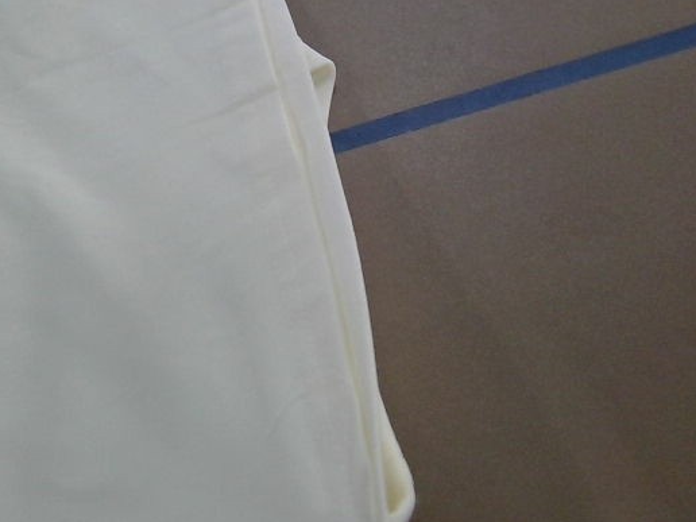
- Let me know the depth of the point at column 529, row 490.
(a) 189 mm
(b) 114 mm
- (a)
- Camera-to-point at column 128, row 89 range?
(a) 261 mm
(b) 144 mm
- (a)
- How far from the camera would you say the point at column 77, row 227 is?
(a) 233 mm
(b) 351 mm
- (a)
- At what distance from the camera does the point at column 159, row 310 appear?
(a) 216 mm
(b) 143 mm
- (a)
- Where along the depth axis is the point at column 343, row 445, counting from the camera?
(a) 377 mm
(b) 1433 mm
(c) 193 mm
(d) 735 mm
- (c)
